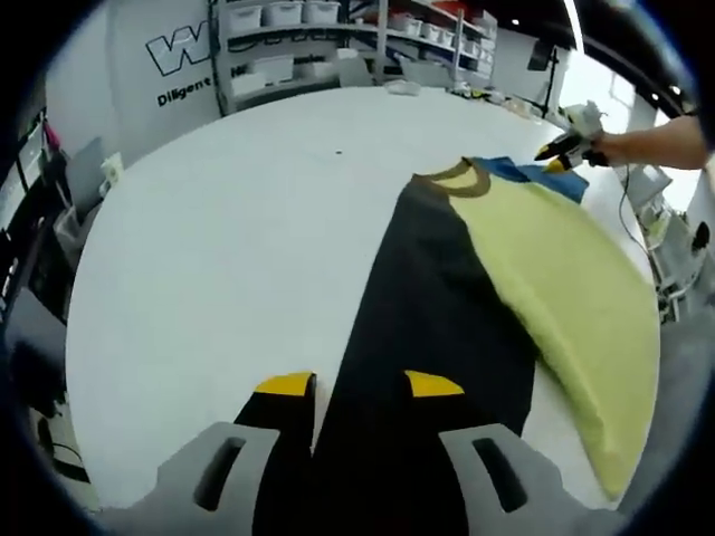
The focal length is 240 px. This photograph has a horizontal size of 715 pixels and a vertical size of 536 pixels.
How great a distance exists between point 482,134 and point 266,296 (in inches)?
22.23

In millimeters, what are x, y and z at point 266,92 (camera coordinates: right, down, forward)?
(-735, -1343, 1344)

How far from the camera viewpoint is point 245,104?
5.102 feet

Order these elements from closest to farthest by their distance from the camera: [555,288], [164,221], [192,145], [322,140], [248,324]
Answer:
[248,324] < [555,288] < [164,221] < [322,140] < [192,145]

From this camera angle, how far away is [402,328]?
5.83 inches

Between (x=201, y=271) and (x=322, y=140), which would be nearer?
(x=201, y=271)

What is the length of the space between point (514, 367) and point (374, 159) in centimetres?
29.4

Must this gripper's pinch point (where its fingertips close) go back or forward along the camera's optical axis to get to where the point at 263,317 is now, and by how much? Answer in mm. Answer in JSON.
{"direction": "forward", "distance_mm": 27}

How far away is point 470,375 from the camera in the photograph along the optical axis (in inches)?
5.01

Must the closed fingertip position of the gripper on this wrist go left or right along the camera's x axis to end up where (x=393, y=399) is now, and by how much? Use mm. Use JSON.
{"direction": "right", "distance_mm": 20}

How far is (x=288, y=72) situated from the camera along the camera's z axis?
149.6 cm

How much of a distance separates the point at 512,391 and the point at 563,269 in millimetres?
155

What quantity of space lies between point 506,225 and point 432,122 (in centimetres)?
37.9

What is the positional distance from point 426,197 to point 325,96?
26.87 inches

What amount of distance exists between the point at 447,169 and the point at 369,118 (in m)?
0.260

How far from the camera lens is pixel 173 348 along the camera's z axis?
0.128 metres

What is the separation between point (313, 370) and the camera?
0.431 ft

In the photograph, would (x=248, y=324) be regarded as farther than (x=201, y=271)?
No

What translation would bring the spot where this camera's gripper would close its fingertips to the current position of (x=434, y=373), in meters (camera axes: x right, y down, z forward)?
(0.046, 0.014, 0.005)

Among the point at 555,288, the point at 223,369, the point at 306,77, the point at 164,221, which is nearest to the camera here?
the point at 223,369

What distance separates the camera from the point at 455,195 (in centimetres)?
24.6

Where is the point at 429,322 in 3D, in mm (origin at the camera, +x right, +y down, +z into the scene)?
(45, 37, 151)

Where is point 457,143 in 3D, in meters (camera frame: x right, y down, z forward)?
(0.178, -0.231, 0.375)

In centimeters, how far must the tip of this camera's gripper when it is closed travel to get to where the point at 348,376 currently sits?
1.5

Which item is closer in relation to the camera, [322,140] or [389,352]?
[389,352]

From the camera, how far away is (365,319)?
152 mm

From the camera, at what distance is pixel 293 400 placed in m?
0.081
